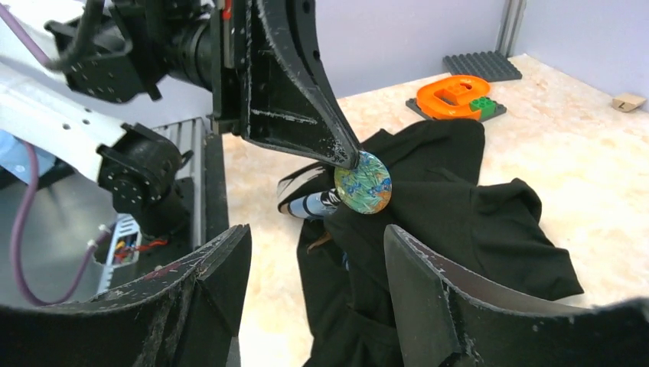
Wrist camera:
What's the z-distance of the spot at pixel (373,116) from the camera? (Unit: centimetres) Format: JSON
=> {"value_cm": 63.4}
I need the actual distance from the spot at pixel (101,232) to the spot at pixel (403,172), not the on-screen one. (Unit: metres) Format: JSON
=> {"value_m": 0.446}
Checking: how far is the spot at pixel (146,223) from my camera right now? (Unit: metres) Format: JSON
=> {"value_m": 0.429}
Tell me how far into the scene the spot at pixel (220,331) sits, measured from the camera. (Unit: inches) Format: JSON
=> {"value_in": 4.2}
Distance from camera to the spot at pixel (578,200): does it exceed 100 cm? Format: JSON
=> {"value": false}
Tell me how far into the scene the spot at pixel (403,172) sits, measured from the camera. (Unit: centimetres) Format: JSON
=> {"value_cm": 45.9}
